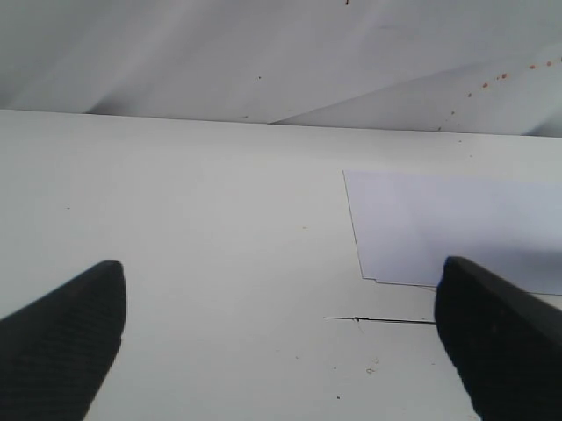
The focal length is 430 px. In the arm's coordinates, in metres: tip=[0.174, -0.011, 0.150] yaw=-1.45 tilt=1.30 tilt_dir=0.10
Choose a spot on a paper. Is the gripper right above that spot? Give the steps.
Paper: at (414, 221)
Going straight down, the gripper lands: below the image
Gap right in the image ≈ 0.169 m
Gap up in the image ≈ 0.297 m
Image right, in the arm's axes = (cos(yaw), sin(yaw)) = (cos(-1.45), sin(-1.45)) = (0.121, -0.993)
Image up, in the arm's axes = (-sin(yaw), cos(yaw)) = (0.993, 0.121)
Move = gap right * image right + gap up * image up = 0.169 * (0.121, -0.993) + 0.297 * (0.993, 0.121) = (0.315, -0.132) m
New position = tip + move = (0.174, -0.011) + (0.315, -0.132) = (0.489, -0.143) m
Distance to move = sqrt(0.315^2 + (-0.132)^2) = 0.342 m
Lined up (within 0.02 m)? 0.342 >= 0.02, so no
